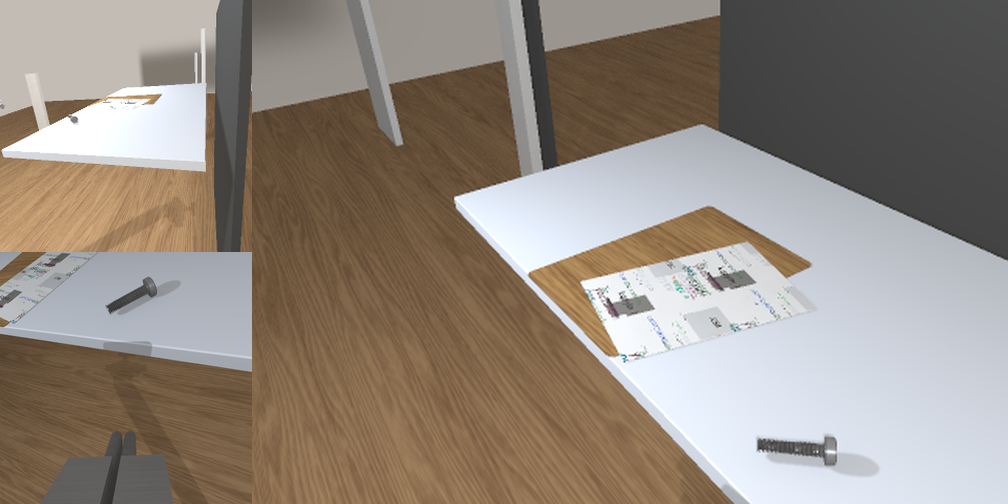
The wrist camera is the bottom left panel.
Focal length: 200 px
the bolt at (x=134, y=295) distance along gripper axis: 24 centimetres.
